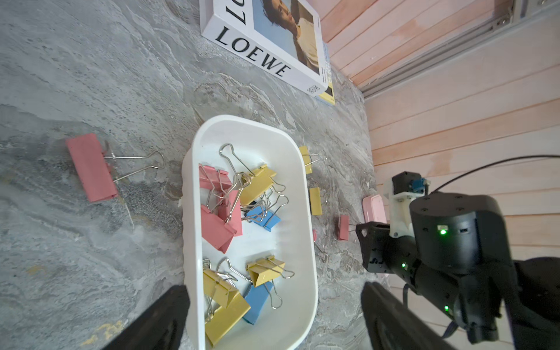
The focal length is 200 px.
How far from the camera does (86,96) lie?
7.10 inches

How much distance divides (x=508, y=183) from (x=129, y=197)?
76.8 centimetres

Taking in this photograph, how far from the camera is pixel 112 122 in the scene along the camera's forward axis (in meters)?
0.191

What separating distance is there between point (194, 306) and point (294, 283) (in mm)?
151

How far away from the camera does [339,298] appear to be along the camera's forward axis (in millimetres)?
404

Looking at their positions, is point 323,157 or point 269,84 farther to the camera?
point 323,157

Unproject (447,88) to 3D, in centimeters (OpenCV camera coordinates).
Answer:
(49.9, -24.7, 56.8)

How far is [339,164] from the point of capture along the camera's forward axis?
0.489 metres

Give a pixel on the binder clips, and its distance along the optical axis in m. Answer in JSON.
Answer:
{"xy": [218, 227], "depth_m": 0.206}

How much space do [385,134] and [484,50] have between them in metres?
0.291

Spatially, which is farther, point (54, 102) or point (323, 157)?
point (323, 157)

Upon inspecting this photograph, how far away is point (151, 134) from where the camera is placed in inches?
8.36

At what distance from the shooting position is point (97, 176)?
0.523 ft

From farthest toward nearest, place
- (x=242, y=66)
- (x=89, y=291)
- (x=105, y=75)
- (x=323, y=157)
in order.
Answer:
(x=323, y=157) → (x=242, y=66) → (x=105, y=75) → (x=89, y=291)

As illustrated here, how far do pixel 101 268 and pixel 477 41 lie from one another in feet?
2.809

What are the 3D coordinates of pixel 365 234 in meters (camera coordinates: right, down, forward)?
(0.149, 0.086, 0.323)

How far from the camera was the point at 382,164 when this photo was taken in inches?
27.02

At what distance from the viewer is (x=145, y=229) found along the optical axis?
19.5 centimetres
